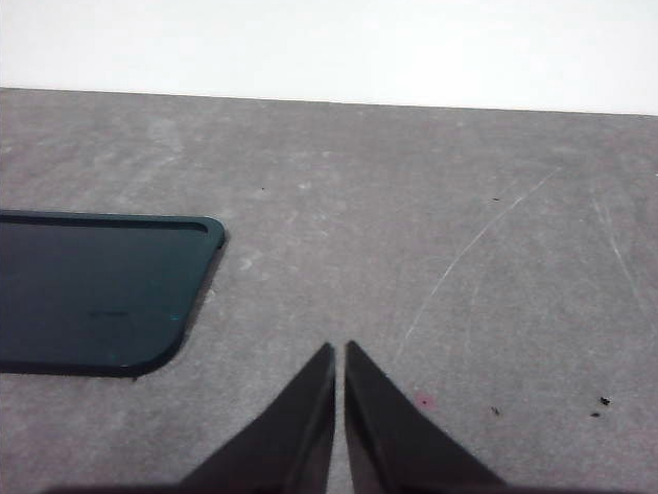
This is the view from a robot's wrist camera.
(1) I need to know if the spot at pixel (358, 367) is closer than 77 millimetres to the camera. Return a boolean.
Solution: false
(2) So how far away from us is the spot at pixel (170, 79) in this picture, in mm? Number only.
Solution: 683
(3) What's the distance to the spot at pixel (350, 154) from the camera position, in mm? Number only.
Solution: 536
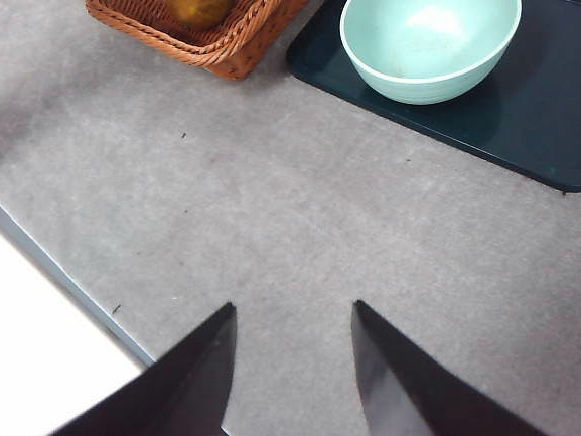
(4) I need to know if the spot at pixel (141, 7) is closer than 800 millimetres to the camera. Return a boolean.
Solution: true
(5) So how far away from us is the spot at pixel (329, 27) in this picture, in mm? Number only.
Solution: 408
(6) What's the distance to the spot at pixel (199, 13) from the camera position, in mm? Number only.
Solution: 410
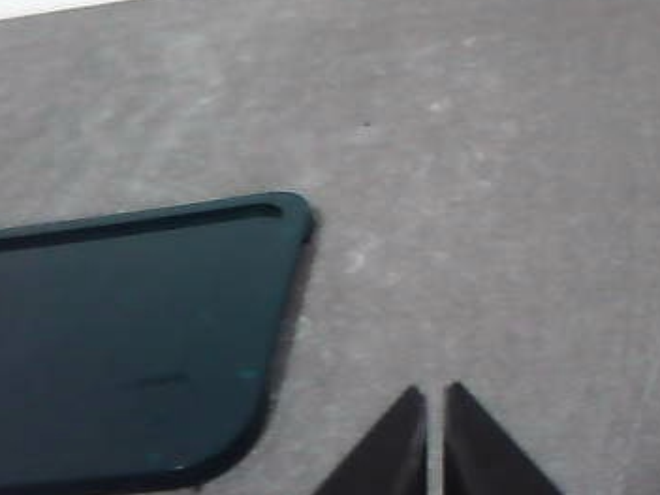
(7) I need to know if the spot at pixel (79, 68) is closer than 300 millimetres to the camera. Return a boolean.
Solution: false
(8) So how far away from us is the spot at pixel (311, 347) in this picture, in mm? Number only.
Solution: 323
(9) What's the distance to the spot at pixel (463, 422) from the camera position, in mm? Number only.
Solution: 107
